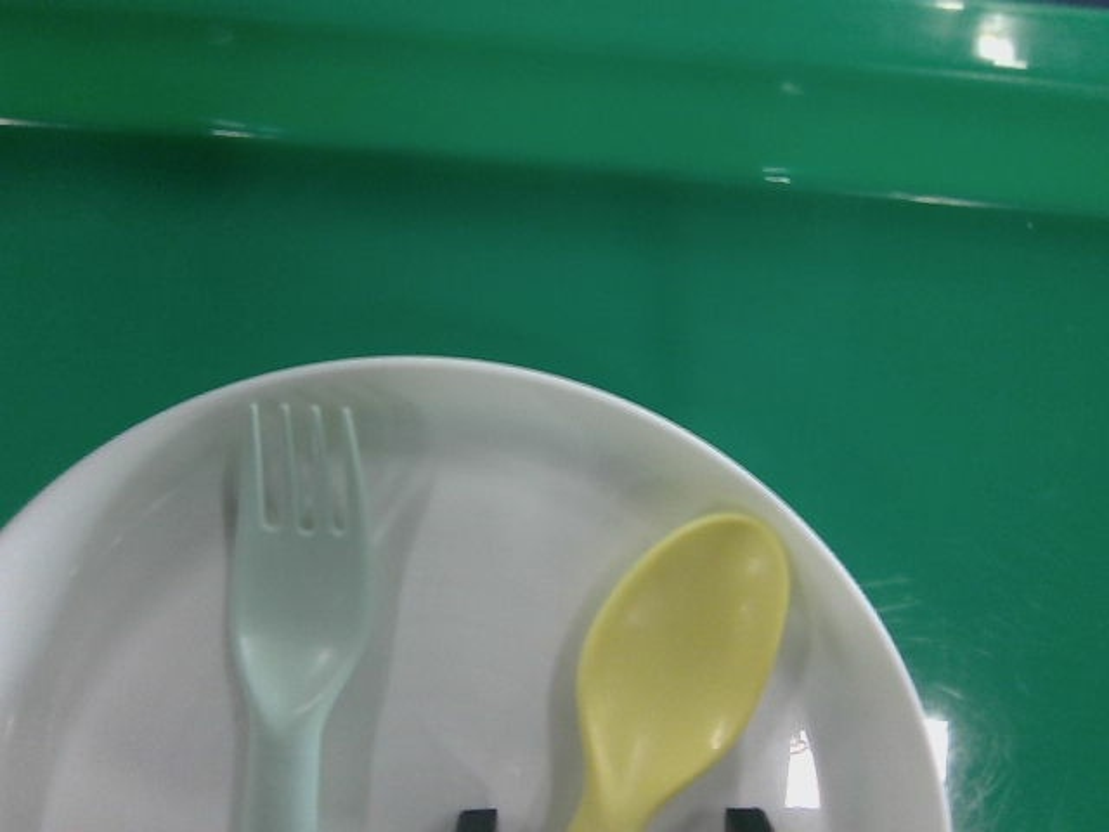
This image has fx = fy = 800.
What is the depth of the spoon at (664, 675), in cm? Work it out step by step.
Physical size ≈ 3.2 cm
Edge pixels: (587, 640), (750, 715)
Size in pixels = √((750 - 587)² + (715 - 640)²) = 179 px
Distance = focal length × physical size / size in pixels = 800 × 3.2 / 179 = 14.3 cm
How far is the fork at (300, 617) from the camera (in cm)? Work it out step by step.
Physical size ≈ 2.5 cm
Edge pixels: (231, 617), (368, 617)
Size in pixels = 368 - 231 = 137 px
Distance = focal length × physical size / size in pixels = 800 × 2.5 / 137 = 14.6 cm
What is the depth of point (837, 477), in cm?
15.8
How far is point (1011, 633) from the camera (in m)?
0.16
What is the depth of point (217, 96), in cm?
13.9
